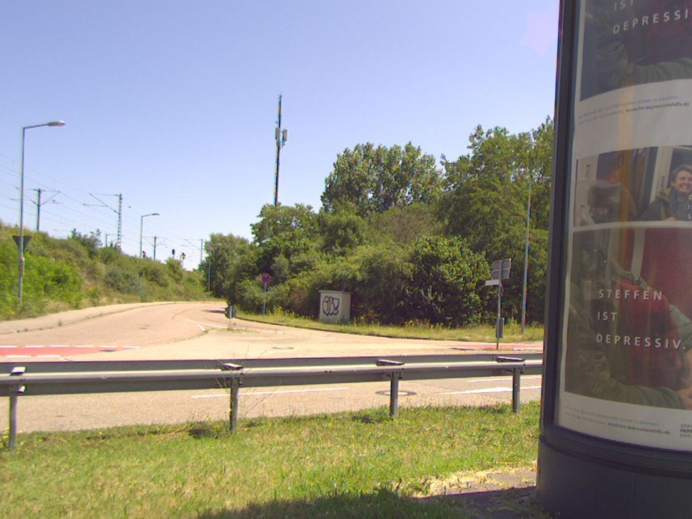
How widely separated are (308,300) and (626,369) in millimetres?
41049

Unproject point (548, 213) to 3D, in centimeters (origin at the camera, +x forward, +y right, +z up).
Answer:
(404, 133, 29)

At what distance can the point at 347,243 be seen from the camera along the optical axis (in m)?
49.3

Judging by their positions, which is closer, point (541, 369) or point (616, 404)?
point (616, 404)

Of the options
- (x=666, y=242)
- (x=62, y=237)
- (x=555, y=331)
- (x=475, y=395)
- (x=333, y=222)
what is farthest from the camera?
(x=62, y=237)

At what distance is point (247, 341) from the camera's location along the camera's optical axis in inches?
897

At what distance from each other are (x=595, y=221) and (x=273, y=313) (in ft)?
128

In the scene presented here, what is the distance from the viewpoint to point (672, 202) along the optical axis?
10.9ft

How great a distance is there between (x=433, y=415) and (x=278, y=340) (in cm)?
1704

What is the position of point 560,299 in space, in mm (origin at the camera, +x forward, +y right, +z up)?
(3828, 1355, -239)

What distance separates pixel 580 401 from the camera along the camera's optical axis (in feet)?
11.8

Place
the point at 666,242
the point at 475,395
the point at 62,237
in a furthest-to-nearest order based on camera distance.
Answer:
the point at 62,237
the point at 475,395
the point at 666,242

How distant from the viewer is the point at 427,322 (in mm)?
35138

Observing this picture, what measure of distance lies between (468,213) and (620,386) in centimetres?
4302

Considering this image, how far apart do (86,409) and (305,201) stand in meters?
50.4

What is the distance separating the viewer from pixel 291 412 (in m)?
7.93

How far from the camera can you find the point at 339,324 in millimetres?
35311

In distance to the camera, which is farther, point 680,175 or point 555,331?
point 555,331

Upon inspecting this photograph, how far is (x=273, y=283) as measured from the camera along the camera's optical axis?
47766mm

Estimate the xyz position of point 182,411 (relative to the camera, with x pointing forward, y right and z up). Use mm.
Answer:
(8814, -2309, -2074)

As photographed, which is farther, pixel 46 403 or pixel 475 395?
pixel 475 395

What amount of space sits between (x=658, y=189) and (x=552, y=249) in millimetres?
783

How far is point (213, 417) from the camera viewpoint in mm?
8413
